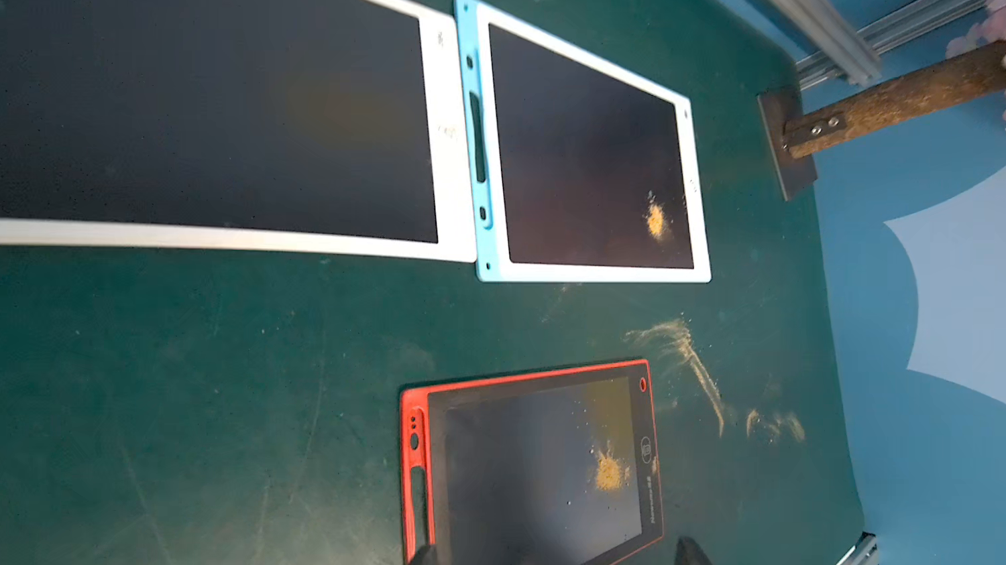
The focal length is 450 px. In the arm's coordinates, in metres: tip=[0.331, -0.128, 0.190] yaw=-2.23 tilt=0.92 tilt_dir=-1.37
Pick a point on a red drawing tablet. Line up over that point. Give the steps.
Red drawing tablet: at (532, 453)
Going straight down, the gripper lands at: (331, 443)
Error right in the image: about 0.124 m
Error up in the image: about -0.016 m
Image right, in the arm's axes = (cos(yaw), sin(yaw)) = (cos(-2.23), sin(-2.23)) = (-0.612, -0.790)
Image up, in the arm's axes = (-sin(yaw), cos(yaw)) = (0.790, -0.612)
Move = error right * image right + error up * image up = 0.124 * (-0.612, -0.790) + (-0.016) * (0.790, -0.612) = (-0.089, -0.088) m
New position = tip + move = (0.331, -0.128) + (-0.089, -0.088) = (0.242, -0.216) m
Length of the move = sqrt((-0.089)^2 + (-0.088)^2) = 0.125 m
Lined up to begin with (within 0.02 m)? 0.125 >= 0.02, so no
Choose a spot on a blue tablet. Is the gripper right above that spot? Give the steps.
Blue tablet: at (581, 137)
Going straight down, the gripper lands at: (331, 443)
Error right in the image: about 0.167 m
Error up in the image: about 0.206 m
Image right, in the arm's axes = (cos(yaw), sin(yaw)) = (cos(-2.23), sin(-2.23)) = (-0.612, -0.790)
Image up, in the arm's axes = (-sin(yaw), cos(yaw)) = (0.790, -0.612)
Move = error right * image right + error up * image up = 0.167 * (-0.612, -0.790) + 0.206 * (0.790, -0.612) = (0.061, -0.258) m
New position = tip + move = (0.331, -0.128) + (0.061, -0.258) = (0.392, -0.386) m
Length of the move = sqrt(0.061^2 + (-0.258)^2) = 0.265 m
Lined up (within 0.02 m)? 0.265 >= 0.02, so no
